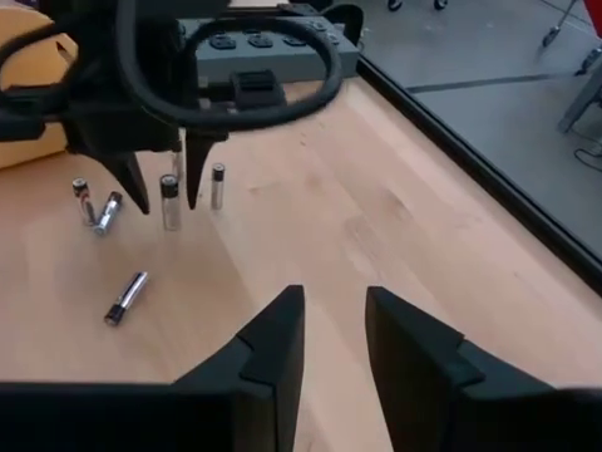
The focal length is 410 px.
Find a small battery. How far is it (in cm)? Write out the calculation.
Location: (113, 318)
Opposite edges: (109, 323), (144, 272)
Size in the image = √((144 − 109)² + (323 − 272)²) = 62 px
True size ≈ 4.3 cm
Distance from the camera = focal length × true size / size in the image = 410 × 4.3 / 62 = 28.4 cm
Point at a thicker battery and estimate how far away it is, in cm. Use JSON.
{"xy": [168, 182], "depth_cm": 30.9}
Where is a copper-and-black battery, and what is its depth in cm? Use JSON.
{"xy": [79, 183], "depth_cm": 29.9}
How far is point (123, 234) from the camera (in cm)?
32.9
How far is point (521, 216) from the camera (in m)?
0.429
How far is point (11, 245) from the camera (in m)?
0.303
